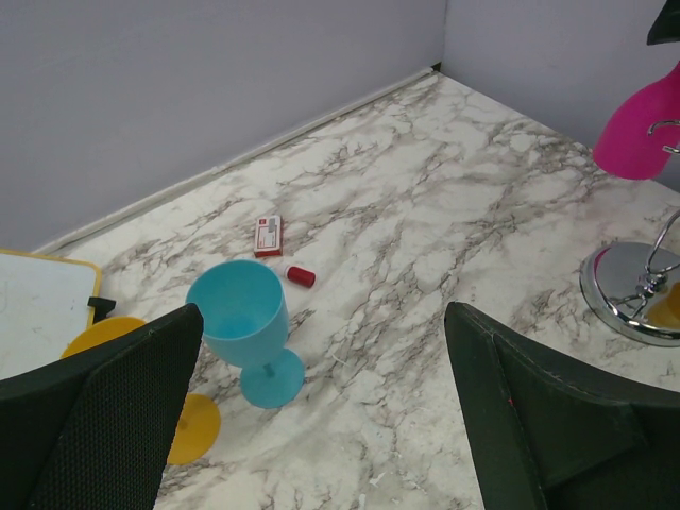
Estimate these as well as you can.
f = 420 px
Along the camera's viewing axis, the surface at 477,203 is 637 millimeters out.
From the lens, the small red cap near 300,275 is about 550 millimeters away.
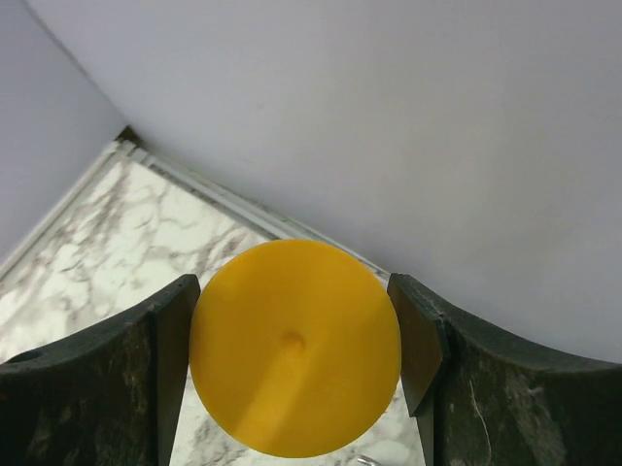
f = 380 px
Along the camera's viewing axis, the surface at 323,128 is 314 millimeters out.
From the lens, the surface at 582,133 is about 187 millimeters away.
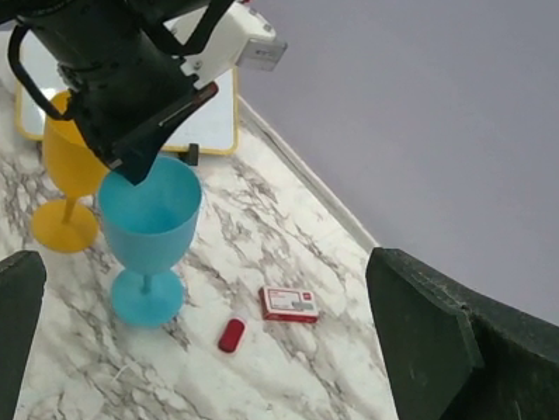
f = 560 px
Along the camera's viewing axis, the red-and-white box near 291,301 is 666 millimeters out.
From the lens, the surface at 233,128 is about 782 millimeters away.
